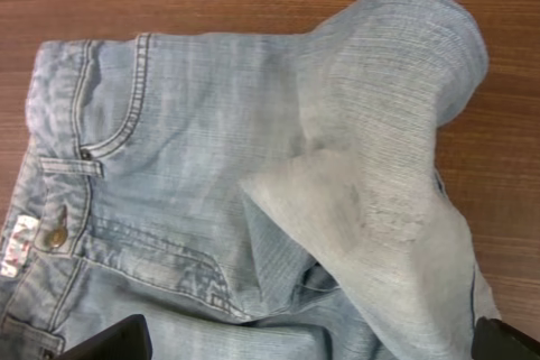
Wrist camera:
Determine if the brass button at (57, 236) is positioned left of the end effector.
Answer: Yes
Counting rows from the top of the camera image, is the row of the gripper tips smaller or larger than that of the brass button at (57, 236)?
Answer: Larger.
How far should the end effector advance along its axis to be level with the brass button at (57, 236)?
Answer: 180 millimetres forward.
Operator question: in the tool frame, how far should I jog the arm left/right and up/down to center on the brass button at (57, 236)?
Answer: 213 millimetres left, 76 millimetres down.
